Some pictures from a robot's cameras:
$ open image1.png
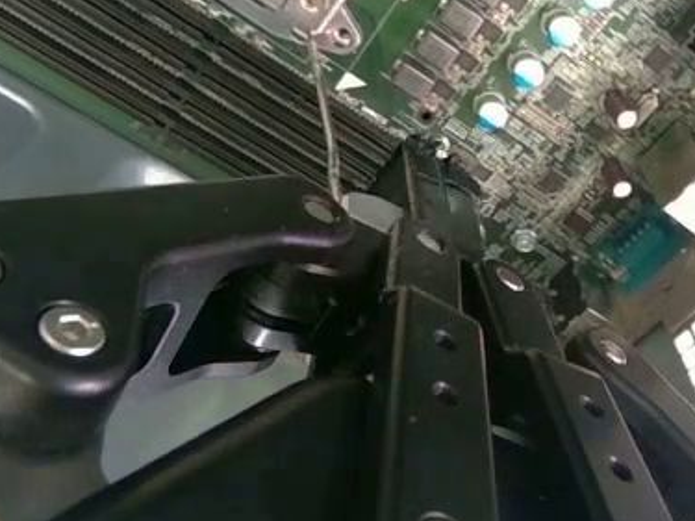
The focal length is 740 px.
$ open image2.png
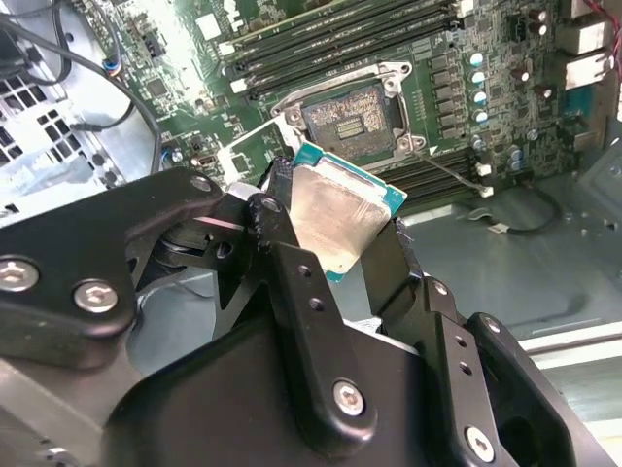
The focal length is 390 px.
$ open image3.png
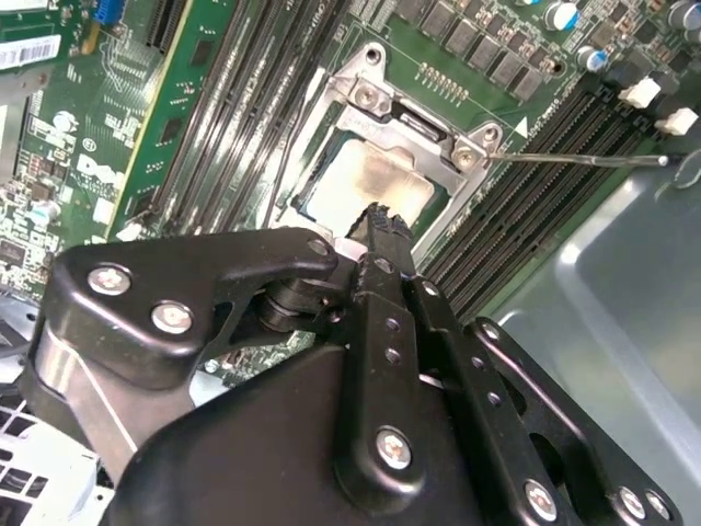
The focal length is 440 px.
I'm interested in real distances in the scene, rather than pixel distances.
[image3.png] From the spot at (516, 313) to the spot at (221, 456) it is 18.5 cm.
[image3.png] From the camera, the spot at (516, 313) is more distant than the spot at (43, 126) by 3.9 cm.
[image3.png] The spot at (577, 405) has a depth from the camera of 10.3 cm.
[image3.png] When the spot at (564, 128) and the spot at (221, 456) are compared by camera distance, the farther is the spot at (564, 128).
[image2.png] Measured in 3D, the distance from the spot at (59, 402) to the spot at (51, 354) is 0.7 cm.
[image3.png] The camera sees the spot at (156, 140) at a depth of 15.2 cm.
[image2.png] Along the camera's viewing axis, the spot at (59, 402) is 5.3 cm out.
